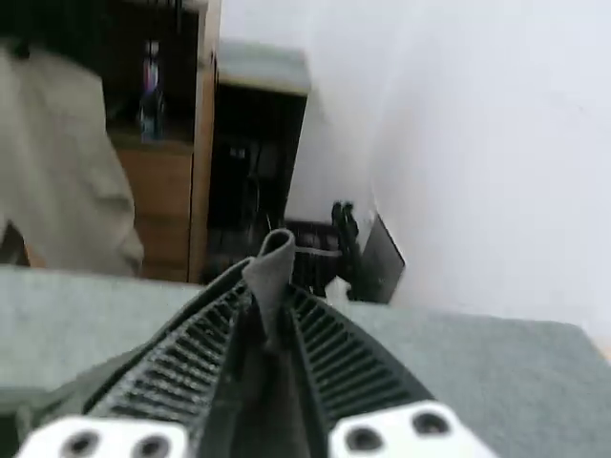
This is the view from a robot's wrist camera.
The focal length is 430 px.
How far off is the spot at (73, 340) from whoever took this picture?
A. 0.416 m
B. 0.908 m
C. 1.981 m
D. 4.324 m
A. 0.416 m

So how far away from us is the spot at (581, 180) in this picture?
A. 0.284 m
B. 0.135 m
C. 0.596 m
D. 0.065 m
C. 0.596 m

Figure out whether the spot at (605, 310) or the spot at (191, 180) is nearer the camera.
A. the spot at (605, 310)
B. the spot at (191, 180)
A. the spot at (605, 310)

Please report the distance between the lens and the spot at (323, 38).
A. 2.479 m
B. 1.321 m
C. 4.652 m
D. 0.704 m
B. 1.321 m

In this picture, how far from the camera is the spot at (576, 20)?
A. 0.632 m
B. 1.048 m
A. 0.632 m

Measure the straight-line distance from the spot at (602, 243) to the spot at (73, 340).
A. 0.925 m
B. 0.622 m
B. 0.622 m

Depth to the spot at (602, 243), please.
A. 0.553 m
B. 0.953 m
A. 0.553 m

